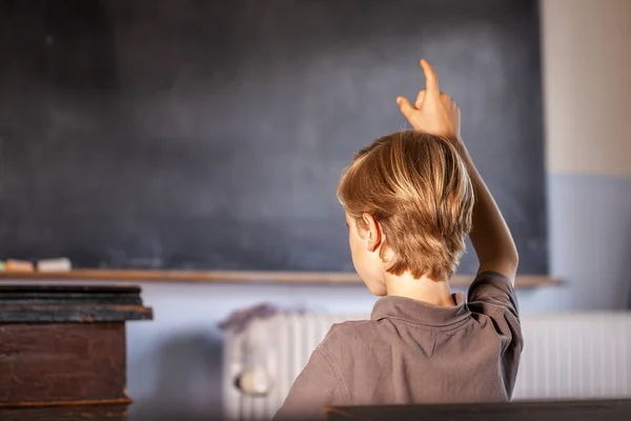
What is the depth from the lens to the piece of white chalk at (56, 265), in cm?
293.9
